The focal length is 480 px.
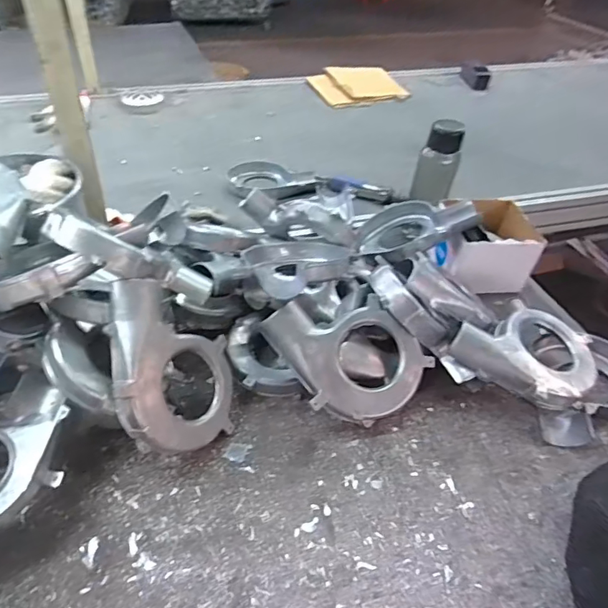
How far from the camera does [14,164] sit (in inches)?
27.81

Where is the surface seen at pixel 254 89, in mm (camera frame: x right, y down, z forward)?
(-149, -603, 1469)

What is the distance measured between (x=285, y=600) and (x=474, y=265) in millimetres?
675

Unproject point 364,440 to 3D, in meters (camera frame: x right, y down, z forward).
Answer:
(0.074, 0.172, 0.597)

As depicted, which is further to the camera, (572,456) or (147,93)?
(147,93)

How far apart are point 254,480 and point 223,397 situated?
106 millimetres

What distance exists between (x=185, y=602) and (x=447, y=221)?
64.6 cm

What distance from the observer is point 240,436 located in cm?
58.0

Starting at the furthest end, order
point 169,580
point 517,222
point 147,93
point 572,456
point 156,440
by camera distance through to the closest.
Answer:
point 147,93
point 517,222
point 572,456
point 156,440
point 169,580

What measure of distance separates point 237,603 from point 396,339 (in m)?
0.358

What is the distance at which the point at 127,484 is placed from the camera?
515 mm

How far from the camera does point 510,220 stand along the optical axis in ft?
2.911

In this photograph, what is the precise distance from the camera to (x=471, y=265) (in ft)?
3.020

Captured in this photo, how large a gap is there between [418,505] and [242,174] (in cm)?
80.0

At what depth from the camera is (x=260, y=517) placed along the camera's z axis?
1.652ft

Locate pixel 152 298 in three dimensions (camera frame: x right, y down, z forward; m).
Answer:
(-0.166, -0.004, 0.518)

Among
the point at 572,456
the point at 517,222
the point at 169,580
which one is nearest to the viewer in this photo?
the point at 169,580

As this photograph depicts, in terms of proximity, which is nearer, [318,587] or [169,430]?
[318,587]

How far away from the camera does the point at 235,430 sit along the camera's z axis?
58.3 centimetres

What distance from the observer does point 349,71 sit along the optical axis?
1591mm

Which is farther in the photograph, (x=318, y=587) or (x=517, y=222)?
(x=517, y=222)

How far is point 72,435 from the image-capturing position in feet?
1.786

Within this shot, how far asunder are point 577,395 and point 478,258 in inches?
13.51
